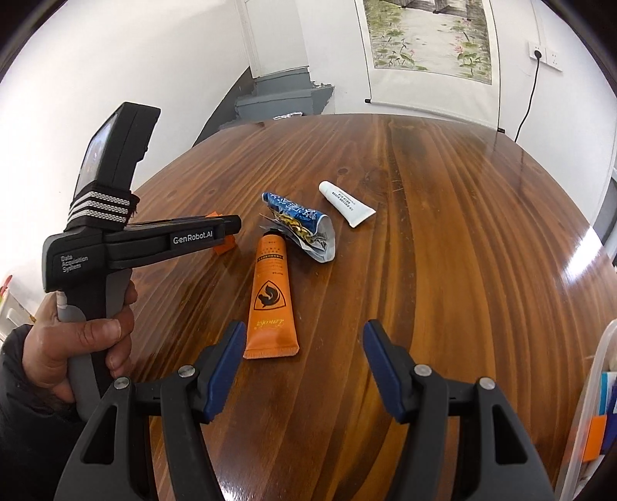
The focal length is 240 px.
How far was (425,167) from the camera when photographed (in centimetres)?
29.8

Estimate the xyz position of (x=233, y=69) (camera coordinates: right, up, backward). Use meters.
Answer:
(-0.592, 1.654, -1.461)

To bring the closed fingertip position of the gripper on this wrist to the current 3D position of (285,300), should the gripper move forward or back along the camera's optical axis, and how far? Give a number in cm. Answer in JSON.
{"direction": "forward", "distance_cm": 3.3}

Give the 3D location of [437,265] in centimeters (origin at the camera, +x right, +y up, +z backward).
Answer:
(11.3, -0.1, -17.8)

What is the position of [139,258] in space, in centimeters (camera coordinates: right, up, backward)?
(-8.8, 0.3, -10.5)

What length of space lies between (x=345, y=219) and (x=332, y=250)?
0.179 ft

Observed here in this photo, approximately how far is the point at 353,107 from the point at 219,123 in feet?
3.787

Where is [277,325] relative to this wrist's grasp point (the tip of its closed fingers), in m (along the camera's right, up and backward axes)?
(-0.018, -0.004, -0.023)

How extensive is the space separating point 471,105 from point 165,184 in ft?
4.090

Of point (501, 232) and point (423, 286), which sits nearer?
point (423, 286)

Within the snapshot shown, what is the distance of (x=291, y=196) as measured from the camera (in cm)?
28.7

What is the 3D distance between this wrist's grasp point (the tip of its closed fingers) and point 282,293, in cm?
4.2

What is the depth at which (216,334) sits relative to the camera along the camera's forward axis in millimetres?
169

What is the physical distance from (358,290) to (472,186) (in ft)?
0.785

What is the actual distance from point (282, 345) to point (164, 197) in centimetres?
38.8

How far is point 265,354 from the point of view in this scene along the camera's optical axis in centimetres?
14.5

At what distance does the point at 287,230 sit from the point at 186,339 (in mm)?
128

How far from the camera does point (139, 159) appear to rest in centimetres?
10.5

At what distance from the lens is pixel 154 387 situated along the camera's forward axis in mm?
66

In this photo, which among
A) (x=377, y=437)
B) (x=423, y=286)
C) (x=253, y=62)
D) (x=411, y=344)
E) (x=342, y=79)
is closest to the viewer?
(x=377, y=437)

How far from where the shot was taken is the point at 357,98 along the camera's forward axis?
3.784ft

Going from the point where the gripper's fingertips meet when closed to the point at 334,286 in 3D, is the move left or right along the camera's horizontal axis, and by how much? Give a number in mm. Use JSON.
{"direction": "right", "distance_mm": 23}

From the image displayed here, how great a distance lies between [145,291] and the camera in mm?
217

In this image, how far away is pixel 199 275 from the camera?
0.218m

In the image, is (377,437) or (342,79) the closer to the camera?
(377,437)

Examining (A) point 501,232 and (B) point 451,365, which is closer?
(B) point 451,365

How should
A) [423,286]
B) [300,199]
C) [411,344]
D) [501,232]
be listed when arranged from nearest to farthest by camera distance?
[411,344]
[423,286]
[501,232]
[300,199]
